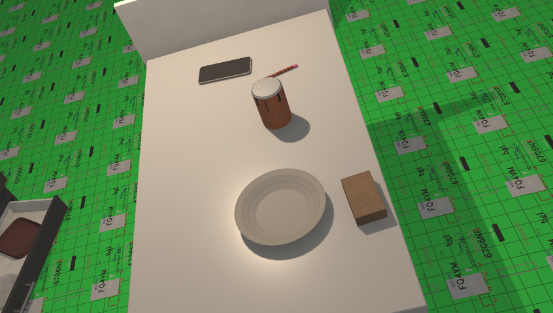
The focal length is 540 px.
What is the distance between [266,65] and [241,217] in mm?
519

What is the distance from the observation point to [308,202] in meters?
1.15

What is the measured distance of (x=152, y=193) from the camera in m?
1.29

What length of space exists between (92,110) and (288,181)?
178.2 centimetres

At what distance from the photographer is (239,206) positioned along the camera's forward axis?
3.819 feet

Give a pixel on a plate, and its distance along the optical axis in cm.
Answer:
(280,206), 115.8 cm

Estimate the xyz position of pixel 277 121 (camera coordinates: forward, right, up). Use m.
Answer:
(1.296, 0.002, 0.084)

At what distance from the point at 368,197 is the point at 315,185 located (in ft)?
0.40

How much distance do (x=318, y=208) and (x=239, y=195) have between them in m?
0.20

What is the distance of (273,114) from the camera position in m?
1.28

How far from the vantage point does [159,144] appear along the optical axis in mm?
1393

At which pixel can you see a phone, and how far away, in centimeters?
[225, 70], 151.5 centimeters

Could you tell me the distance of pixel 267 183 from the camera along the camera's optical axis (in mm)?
1196

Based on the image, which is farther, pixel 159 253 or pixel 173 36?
pixel 173 36

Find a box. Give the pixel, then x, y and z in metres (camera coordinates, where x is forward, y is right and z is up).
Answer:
(364, 198), at (1.086, 0.175, -0.083)

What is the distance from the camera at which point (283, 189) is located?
1186 millimetres

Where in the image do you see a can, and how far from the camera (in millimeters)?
(271, 102), 1253 millimeters

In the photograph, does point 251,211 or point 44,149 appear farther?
point 44,149

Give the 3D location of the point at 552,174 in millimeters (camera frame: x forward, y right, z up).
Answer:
(1794, 908, -60)

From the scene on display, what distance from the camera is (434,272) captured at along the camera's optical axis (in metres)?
1.67

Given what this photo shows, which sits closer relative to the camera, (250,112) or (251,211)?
(251,211)
